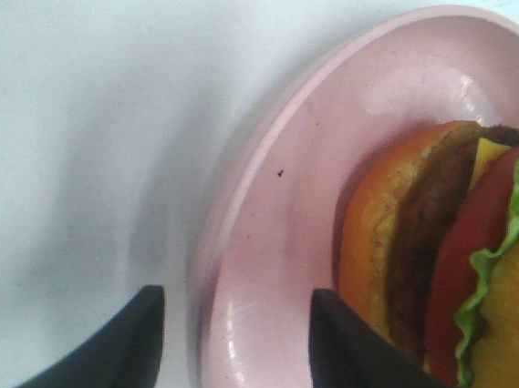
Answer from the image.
Measured sideways from the fingers, the position of the round pink plate located at (269,274) is 0.01 m to the right.
The axial distance from the jaws to the round pink plate located at (269,274) is 0.03 m.
